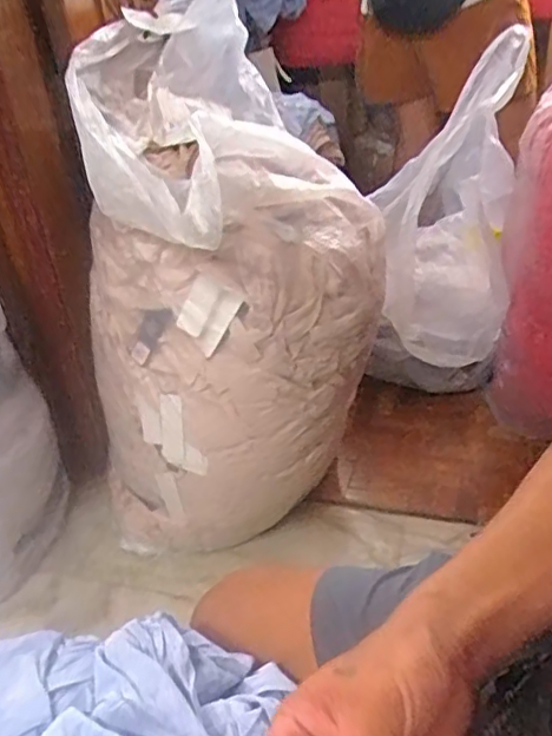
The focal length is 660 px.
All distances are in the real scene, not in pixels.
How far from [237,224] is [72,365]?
80.7 cm

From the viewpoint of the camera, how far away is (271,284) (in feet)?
3.30

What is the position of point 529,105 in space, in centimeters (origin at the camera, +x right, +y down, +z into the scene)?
(63.3, -65.6, 165.8)

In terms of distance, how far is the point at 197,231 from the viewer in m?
0.83

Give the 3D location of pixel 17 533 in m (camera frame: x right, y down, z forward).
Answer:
(-0.486, 0.311, 1.248)

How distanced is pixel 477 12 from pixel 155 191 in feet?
3.54

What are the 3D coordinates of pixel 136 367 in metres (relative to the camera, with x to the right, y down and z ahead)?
(-0.245, -0.001, 1.167)

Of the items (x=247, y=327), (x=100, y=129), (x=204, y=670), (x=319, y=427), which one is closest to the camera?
(x=204, y=670)

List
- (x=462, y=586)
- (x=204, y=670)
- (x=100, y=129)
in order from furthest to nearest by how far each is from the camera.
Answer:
(x=100, y=129)
(x=204, y=670)
(x=462, y=586)

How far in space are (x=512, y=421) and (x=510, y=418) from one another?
0.01 meters

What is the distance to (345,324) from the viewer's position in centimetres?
107.4

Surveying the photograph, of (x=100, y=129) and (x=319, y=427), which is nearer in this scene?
(x=100, y=129)

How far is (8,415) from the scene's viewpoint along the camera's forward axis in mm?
1183

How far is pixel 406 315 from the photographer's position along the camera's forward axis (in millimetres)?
1358

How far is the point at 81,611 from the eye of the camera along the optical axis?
3.970ft

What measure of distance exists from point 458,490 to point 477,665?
107.4cm

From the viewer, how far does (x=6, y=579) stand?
1.23 m

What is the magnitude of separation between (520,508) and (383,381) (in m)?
1.19

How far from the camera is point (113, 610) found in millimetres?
1210

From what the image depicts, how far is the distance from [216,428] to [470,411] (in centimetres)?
72.4

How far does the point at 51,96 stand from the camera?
4.205ft

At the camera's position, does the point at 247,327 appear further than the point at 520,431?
No
